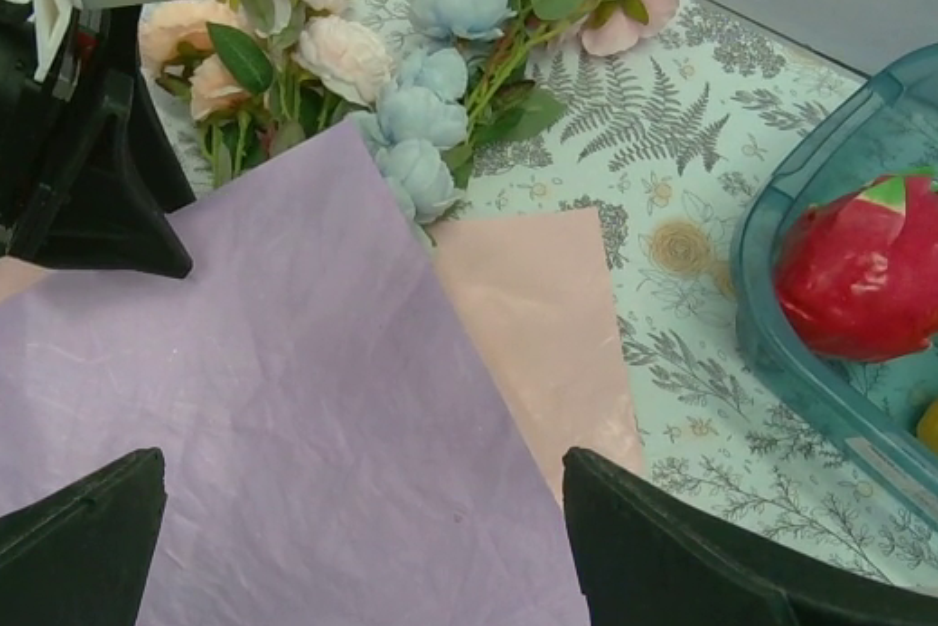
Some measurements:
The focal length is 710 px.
Input: As the camera sees it, are both 'the gripper isn't left of the red fruit near [862, 261]' and 'the red fruit near [862, 261] isn't right of the gripper' true?
Output: No.
Input: Turning the photo upside down by spinning it 180 degrees, on which side would the red fruit near [862, 261] appear, right or left?
Output: Left.
